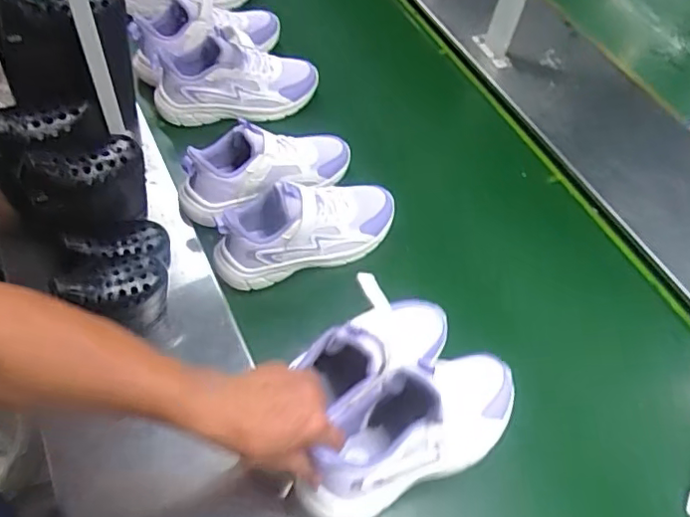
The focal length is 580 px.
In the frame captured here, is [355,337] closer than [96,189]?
Yes

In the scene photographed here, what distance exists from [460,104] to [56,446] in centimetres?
87.0

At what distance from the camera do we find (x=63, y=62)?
0.694 metres

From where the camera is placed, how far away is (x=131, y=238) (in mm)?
715

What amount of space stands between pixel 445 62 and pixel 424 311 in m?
0.633

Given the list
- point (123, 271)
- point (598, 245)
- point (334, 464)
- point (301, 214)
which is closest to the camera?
point (334, 464)

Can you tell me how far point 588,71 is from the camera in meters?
1.052

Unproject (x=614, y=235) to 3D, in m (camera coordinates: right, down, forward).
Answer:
(0.403, -0.035, 0.883)

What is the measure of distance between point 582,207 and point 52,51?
0.770 meters

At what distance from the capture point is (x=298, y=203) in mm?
718

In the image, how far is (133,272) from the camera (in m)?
0.635

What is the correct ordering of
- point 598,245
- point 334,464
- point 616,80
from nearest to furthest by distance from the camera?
point 334,464 → point 598,245 → point 616,80

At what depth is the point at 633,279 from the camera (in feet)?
2.787

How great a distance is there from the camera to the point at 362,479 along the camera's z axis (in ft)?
1.732

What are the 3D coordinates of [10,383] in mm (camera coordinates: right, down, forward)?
(-225, 84, 384)

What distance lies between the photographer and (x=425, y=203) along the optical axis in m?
1.083

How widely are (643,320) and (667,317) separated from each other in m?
0.029

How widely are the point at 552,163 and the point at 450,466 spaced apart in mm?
548

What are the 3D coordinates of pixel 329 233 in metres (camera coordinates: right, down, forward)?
(-0.021, -0.033, 0.758)

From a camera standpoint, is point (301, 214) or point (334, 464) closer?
point (334, 464)

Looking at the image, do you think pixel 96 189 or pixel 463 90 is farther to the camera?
pixel 463 90

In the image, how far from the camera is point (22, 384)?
38.7 cm

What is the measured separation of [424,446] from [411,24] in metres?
0.917
